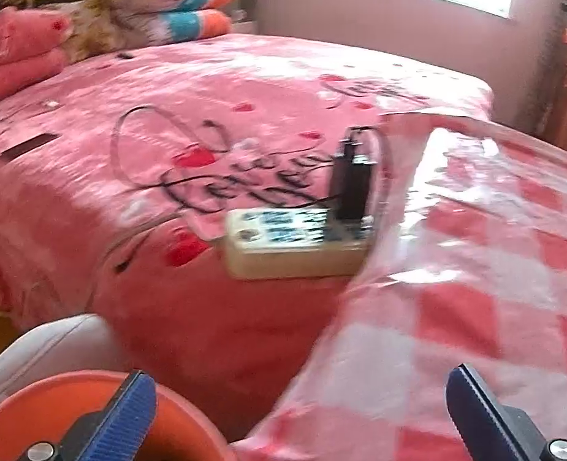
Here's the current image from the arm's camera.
(1) Which of the surface at (127, 144) or the surface at (116, 22) is the shorter distance from the camera? Tell me briefly.
Solution: The surface at (127, 144) is nearer.
(2) Given the surface at (431, 331) and the surface at (246, 92), return the one farther from the camera. Tell me briefly.
Solution: the surface at (246, 92)
(3) For this image, is the camera closer to the surface at (243, 404) or not, when compared with the surface at (194, 152)?
Solution: Yep
(4) Check whether the distance from the camera to the surface at (25, 320) is below 60 in.
Solution: Yep
(5) need distance the surface at (127, 144) to the surface at (243, 404)
Tell me briefly.
Solution: It comes to 20.2 in.
